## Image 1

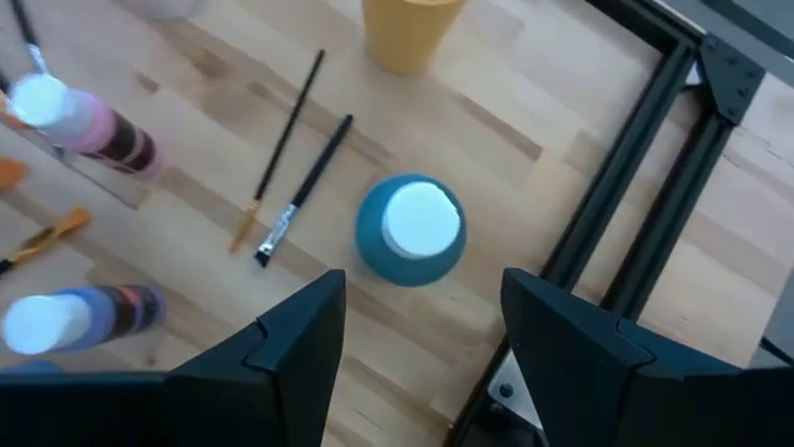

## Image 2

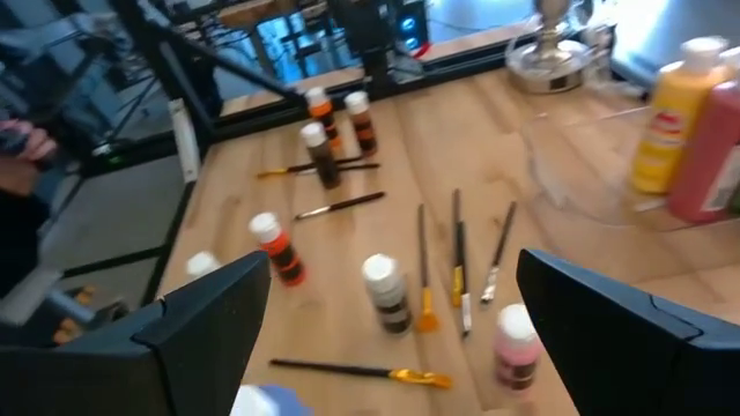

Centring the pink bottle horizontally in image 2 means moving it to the left.
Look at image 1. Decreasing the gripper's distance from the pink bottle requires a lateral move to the left.
